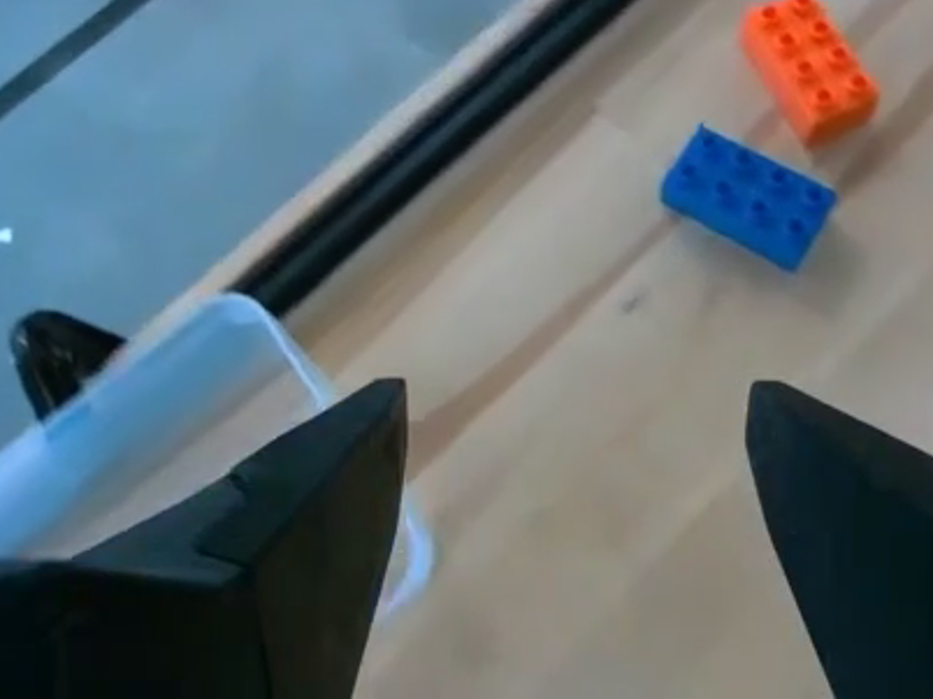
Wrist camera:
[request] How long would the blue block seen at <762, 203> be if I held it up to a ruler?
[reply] I'd say 0.063 m.
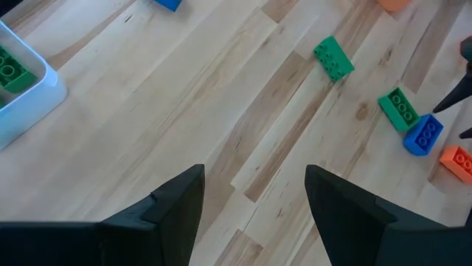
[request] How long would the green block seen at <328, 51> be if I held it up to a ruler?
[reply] I'd say 0.061 m.
